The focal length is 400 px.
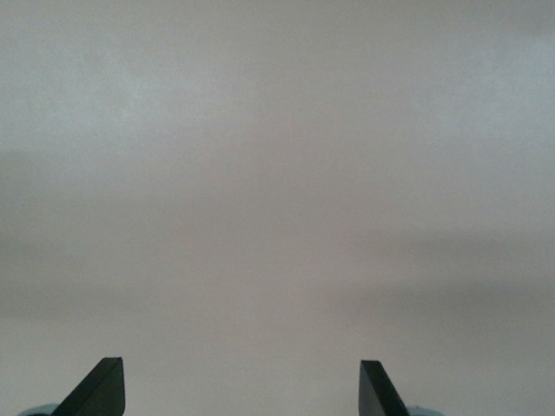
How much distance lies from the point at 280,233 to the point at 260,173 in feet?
0.287

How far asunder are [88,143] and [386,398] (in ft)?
1.779

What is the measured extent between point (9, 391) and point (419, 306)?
646 millimetres

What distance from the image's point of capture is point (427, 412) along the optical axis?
59.1cm

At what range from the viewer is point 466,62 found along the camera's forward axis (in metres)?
0.520

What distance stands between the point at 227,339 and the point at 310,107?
1.159 feet

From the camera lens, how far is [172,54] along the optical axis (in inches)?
20.83

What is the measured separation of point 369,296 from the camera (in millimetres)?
570

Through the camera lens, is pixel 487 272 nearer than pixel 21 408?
Yes

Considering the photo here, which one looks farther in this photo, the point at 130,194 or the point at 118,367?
the point at 130,194

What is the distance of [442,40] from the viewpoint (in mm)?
517

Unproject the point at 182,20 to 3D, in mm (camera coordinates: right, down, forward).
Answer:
(-122, -242, 523)

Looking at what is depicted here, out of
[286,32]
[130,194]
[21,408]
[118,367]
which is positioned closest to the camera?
[118,367]

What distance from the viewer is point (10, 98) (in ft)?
1.785

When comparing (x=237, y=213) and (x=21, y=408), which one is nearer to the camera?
(x=237, y=213)

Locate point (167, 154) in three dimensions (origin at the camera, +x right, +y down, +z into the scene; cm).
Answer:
(-15.1, -7.3, 54.9)

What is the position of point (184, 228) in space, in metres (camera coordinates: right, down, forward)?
(-0.131, 0.029, 0.563)

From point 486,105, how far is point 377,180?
169 mm

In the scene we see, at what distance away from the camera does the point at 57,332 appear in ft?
1.948

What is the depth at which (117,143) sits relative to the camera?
1.800ft

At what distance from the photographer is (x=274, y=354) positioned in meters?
0.588

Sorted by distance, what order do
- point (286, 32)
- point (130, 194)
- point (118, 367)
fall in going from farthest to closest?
point (130, 194) > point (286, 32) > point (118, 367)

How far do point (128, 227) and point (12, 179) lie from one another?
6.98 inches
